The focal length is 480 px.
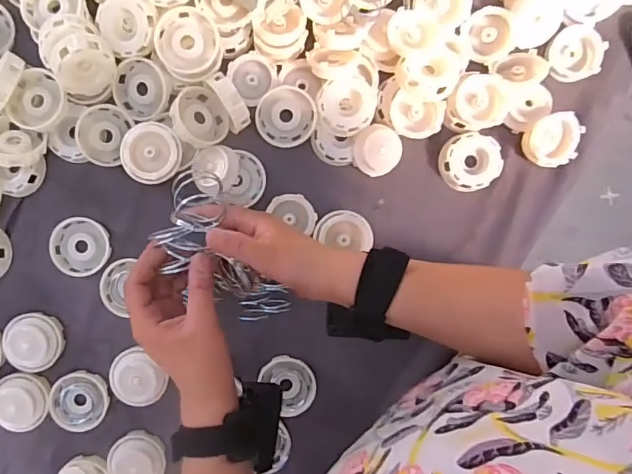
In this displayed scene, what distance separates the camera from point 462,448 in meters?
0.265

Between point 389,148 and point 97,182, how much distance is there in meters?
0.305

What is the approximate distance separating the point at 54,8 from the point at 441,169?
0.425 meters

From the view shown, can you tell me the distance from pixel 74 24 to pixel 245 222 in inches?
10.36

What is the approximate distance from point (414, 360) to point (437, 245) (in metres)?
0.126

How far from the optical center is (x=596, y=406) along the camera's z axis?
0.824 ft

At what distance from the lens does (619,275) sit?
12.39 inches

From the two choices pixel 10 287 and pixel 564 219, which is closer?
pixel 10 287

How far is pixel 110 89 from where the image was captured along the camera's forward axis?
0.472m

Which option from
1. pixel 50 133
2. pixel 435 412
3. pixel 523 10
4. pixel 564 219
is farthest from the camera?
pixel 564 219

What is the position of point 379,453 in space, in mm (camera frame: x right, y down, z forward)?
(37, 136, 313)

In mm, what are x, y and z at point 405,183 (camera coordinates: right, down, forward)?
(90, -57, 529)

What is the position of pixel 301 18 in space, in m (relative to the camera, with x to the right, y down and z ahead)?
(-0.017, -0.214, 0.475)

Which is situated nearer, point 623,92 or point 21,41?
point 21,41

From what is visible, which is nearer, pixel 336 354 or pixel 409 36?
pixel 409 36

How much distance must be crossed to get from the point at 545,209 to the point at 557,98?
4.40 inches

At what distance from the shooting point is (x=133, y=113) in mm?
491

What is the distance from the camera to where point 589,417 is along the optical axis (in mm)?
250

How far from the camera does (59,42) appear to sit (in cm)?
42.2

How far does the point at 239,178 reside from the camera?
49.2cm

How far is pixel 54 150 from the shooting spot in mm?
466

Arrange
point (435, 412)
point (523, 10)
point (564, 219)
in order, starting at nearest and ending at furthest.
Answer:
point (435, 412) < point (523, 10) < point (564, 219)

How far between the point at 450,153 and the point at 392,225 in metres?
0.092
